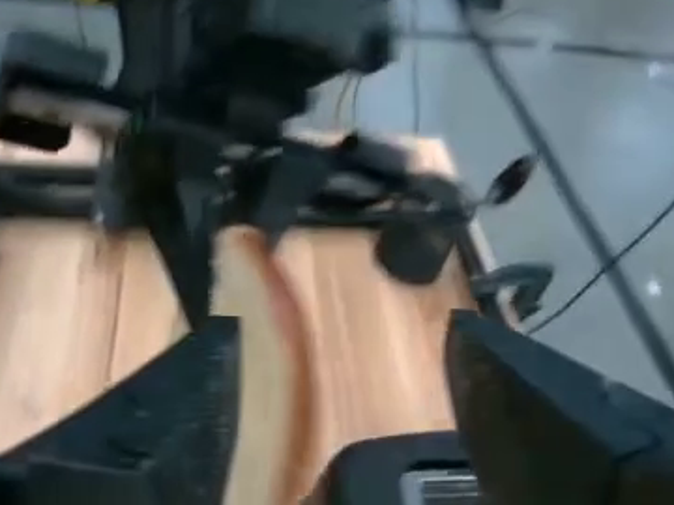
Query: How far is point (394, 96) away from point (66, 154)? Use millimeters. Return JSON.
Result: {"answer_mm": 2007}
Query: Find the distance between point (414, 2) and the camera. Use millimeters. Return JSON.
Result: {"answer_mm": 3208}
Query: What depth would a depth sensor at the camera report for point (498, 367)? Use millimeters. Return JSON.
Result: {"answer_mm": 88}
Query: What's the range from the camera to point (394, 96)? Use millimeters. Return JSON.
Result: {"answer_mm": 2559}
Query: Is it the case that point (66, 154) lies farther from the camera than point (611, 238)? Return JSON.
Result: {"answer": false}
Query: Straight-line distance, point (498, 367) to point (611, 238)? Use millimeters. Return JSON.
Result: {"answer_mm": 2333}
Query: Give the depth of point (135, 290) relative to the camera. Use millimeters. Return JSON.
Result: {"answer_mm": 621}
